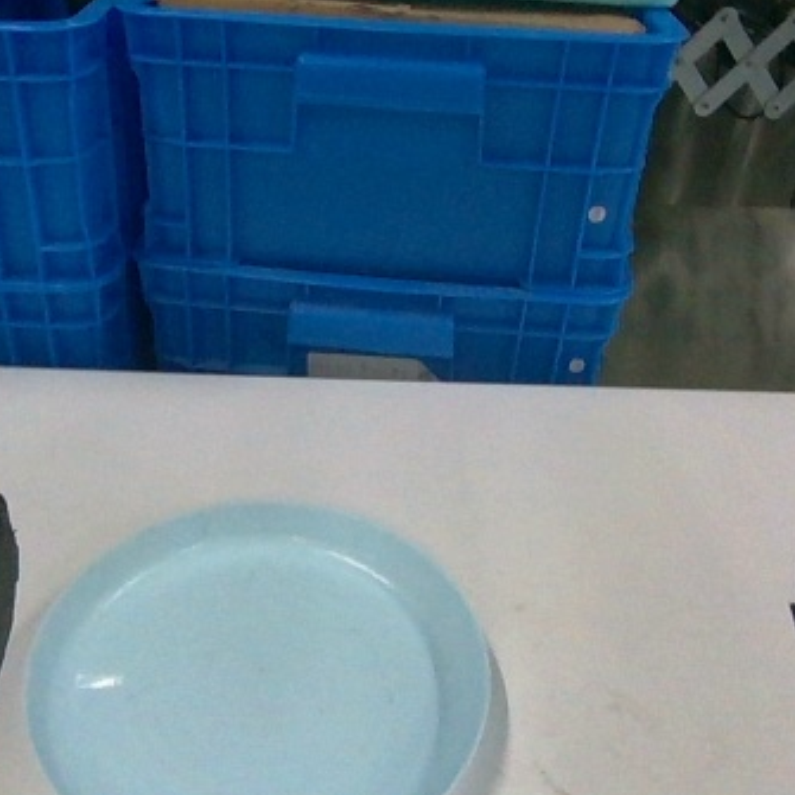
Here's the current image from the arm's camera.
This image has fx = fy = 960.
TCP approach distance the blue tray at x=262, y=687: 7.2 in
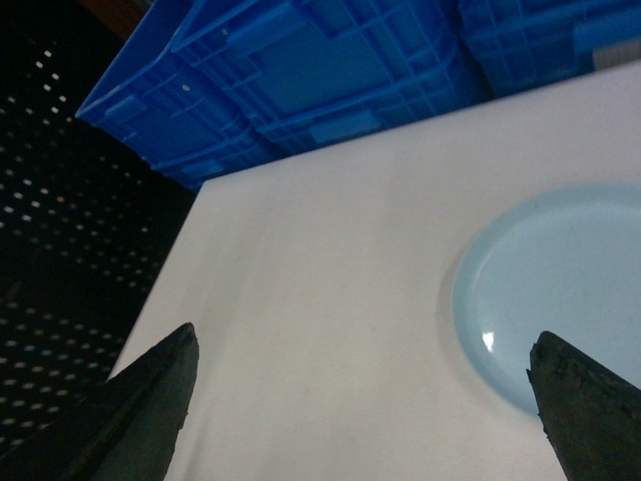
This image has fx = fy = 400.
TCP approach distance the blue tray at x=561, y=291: 6.8 in
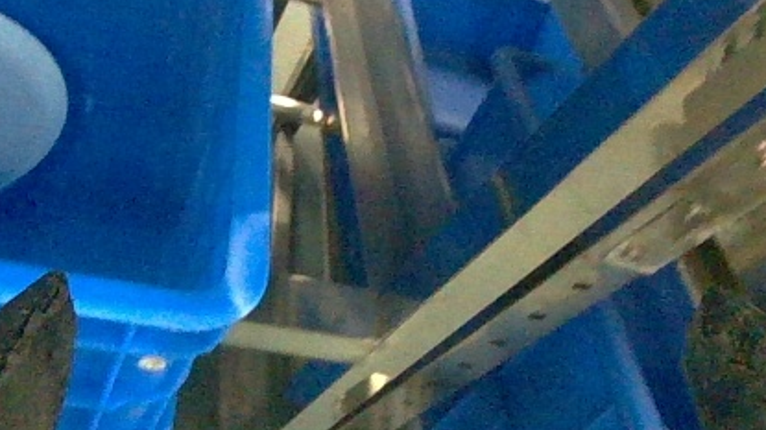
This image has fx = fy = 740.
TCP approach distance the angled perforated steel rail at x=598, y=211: 8.6 in
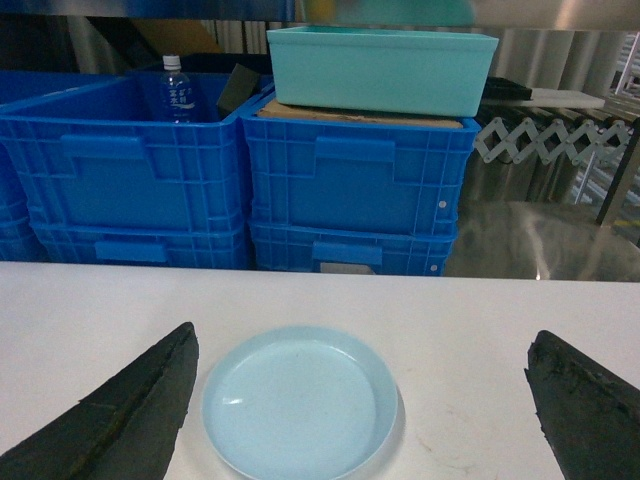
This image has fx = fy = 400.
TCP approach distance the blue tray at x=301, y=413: 6.7 in
